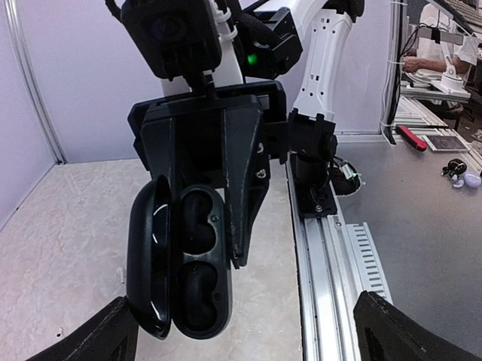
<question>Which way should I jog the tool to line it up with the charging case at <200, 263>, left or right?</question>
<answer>left</answer>
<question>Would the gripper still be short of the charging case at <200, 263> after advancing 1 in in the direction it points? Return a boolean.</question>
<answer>False</answer>
